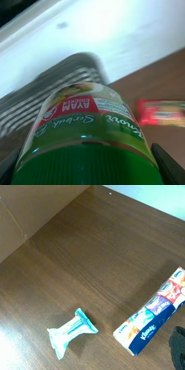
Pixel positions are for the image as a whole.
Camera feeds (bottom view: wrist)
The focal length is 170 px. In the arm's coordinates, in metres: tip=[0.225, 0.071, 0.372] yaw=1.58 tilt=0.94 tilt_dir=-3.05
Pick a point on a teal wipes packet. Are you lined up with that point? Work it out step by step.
Teal wipes packet: at (72, 331)
Spot straight below the gripper: (103, 357)
Offset right in the image ≈ -0.077 m
Offset up in the image ≈ 0.060 m
Image right, in the arm's axes = (cos(yaw), sin(yaw)) = (cos(1.58), sin(1.58)) = (-0.009, 1.000)
Image up, in the arm's axes = (-sin(yaw), cos(yaw)) = (-1.000, -0.009)
Move = offset right × image right + offset up × image up = -0.077 × (-0.009, 1.000) + 0.060 × (-1.000, -0.009) = (-0.059, -0.078) m
Goal = tip + move = (0.225, 0.071) + (-0.059, -0.078) = (0.166, -0.007) m
Length of the move = √((-0.059)² + (-0.078)²) = 0.098 m
Lined up (within 0.02 m)? 0.098 ≥ 0.02, so no
